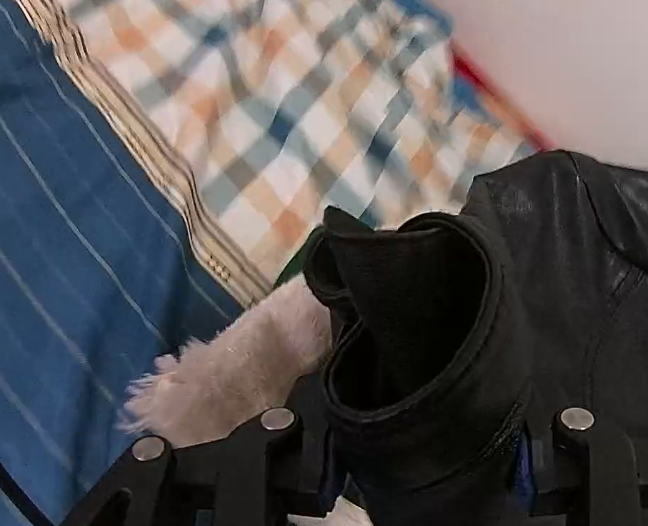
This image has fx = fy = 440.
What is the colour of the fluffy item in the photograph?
The fluffy item is a pale, whitish colour.
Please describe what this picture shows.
The picture shows a black leather garment and a pale fluffy item lying on checked and striped fabrics, with dark gripper parts visible along the lower edge.
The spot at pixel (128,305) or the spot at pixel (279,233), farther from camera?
That would be the spot at pixel (279,233).
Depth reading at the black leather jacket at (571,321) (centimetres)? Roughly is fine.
Its depth is about 15 cm.
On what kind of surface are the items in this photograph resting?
The items are resting on patterned fabric, which appears to be bedding.
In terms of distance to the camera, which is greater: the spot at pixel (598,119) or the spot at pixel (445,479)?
The spot at pixel (598,119) is farther.
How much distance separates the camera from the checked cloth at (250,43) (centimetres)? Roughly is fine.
Around 51 cm.
